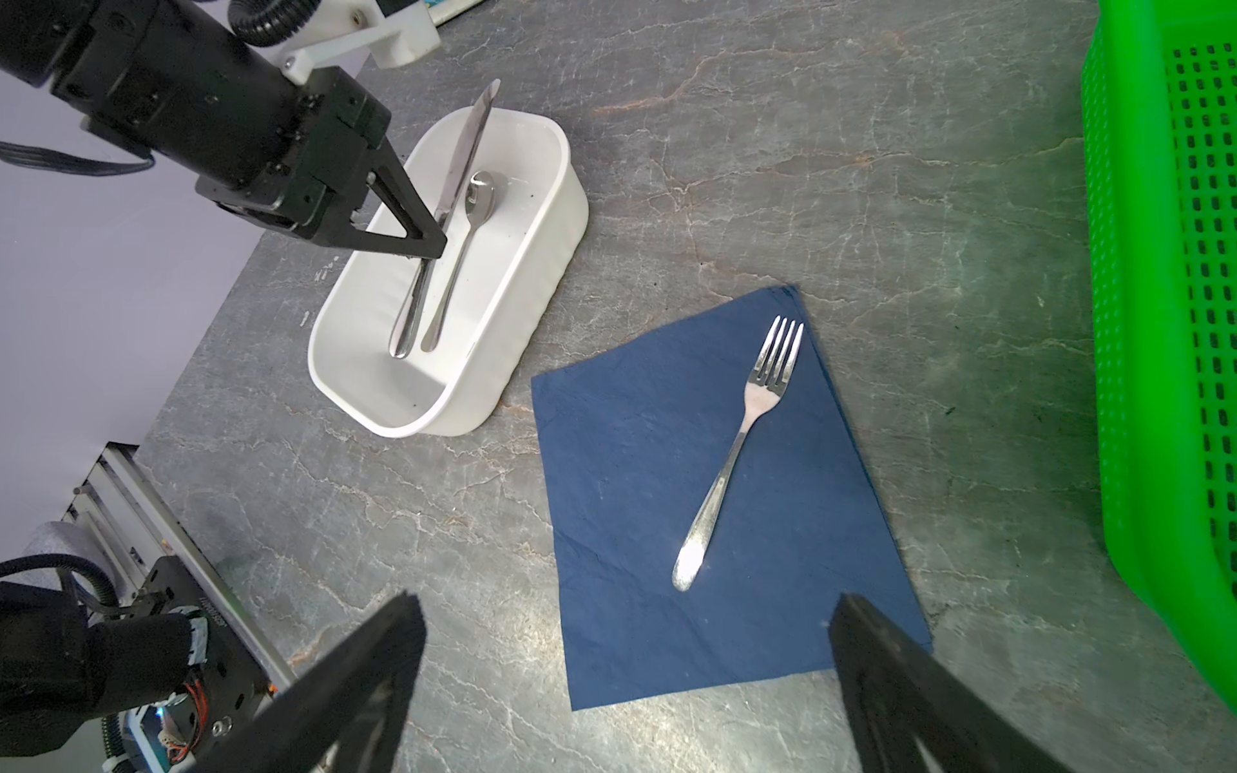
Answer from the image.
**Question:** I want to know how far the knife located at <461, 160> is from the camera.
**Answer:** 31.8 cm

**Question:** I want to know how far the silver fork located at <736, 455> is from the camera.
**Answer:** 26.8 cm

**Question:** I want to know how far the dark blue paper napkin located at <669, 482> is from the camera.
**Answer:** 27.8 cm

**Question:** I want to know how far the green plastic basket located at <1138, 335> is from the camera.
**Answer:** 14.4 cm

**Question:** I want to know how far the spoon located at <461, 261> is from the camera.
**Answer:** 40.3 cm

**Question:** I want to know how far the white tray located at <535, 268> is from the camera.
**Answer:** 31.4 cm

